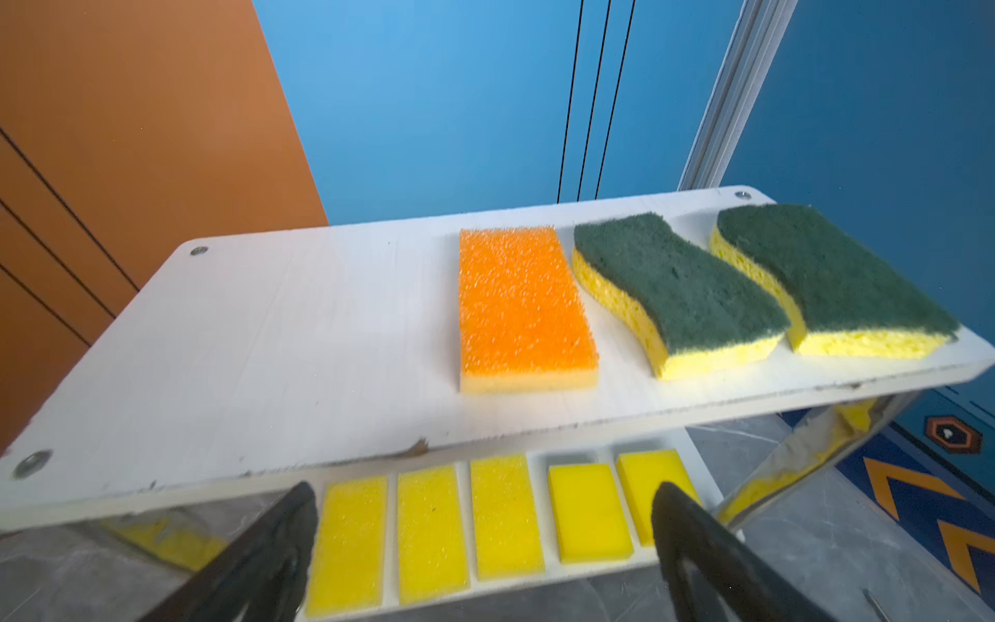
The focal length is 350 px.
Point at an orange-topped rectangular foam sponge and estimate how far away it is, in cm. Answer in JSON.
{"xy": [526, 342], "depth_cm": 17.3}
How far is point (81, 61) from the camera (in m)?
0.26
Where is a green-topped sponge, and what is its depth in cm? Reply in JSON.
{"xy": [706, 322], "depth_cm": 17.4}
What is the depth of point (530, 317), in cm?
18.4
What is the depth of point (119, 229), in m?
0.33
